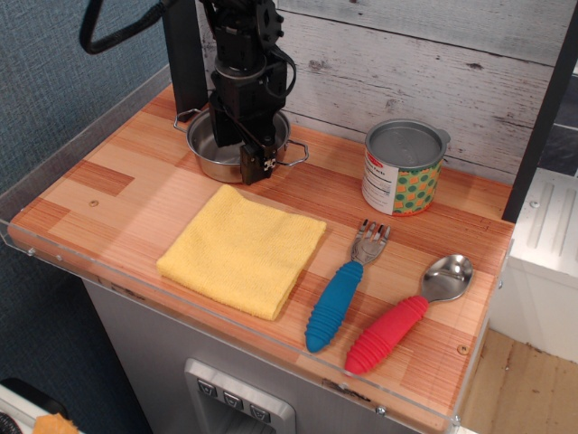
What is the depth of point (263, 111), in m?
0.46
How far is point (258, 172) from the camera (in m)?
0.48
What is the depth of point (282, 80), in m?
0.44
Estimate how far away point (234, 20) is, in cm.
39.6
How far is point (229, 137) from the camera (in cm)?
51.7
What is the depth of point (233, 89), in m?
0.43
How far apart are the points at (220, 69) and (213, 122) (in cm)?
8.7
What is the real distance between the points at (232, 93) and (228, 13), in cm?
6.0
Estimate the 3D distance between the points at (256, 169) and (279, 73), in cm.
8.7
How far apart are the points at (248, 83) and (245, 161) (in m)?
0.07
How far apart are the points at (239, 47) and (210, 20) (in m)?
0.03
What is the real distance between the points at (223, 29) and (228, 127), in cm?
12.4
